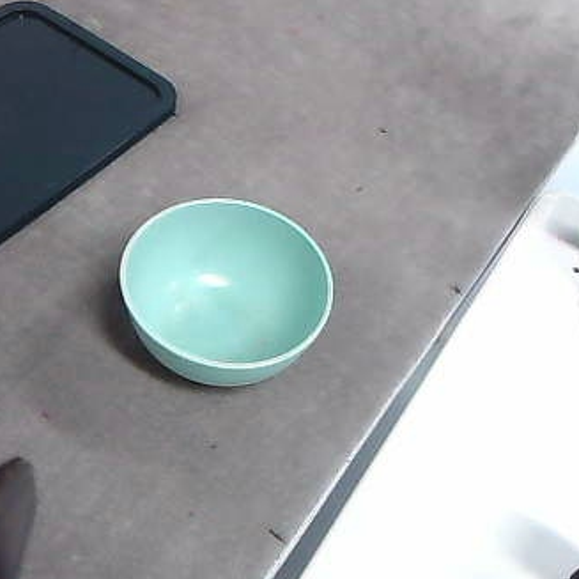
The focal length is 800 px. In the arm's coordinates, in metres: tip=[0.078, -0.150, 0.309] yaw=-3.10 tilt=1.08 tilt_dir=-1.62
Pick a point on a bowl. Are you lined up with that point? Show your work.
Bowl: at (227, 287)
Going straight down, the gripper lands: below the image
Gap right in the image ≈ -0.012 m
Gap up in the image ≈ 0.275 m
Image right, in the arm's axes = (cos(yaw), sin(yaw)) = (cos(-3.10), sin(-3.10)) = (-0.999, -0.042)
Image up, in the arm's axes = (-sin(yaw), cos(yaw)) = (0.042, -0.999)
Move = gap right · image right + gap up · image up = -0.012 · (-0.999, -0.042) + 0.275 · (0.042, -0.999) = (0.024, -0.274) m
Target = tip + move = (0.078, -0.150) + (0.024, -0.274) = (0.102, -0.424) m
Distance to move = √(0.024² + (-0.274)²) = 0.275 m
Lined up (within 0.02 m)? 0.275 ≥ 0.02, so no
